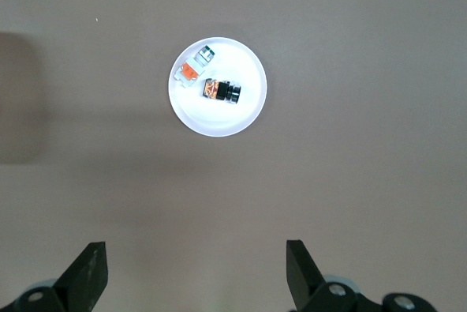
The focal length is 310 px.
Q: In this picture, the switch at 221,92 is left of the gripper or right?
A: I'd say right.
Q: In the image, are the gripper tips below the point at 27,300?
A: No.
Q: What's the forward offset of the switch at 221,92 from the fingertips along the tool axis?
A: 40.9 cm or so.
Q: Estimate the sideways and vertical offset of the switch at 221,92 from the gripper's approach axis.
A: It's 2.4 cm right and 9.1 cm up in the gripper's frame.
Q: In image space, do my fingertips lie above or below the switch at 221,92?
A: The fingertips appear below the switch at 221,92 in the image.
